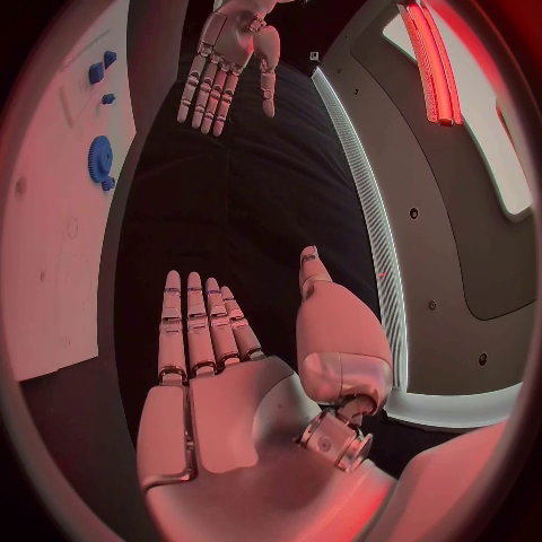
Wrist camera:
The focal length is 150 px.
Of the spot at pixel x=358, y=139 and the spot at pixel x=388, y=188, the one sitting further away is the spot at pixel x=358, y=139.
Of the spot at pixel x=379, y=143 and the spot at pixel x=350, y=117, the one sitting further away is the spot at pixel x=350, y=117.
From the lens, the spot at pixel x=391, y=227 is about 120 cm away.
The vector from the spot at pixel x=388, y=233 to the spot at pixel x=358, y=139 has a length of 103 cm.
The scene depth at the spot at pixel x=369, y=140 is 129 cm.
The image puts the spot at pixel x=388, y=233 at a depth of 120 cm.
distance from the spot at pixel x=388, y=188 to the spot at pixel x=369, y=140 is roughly 55 cm
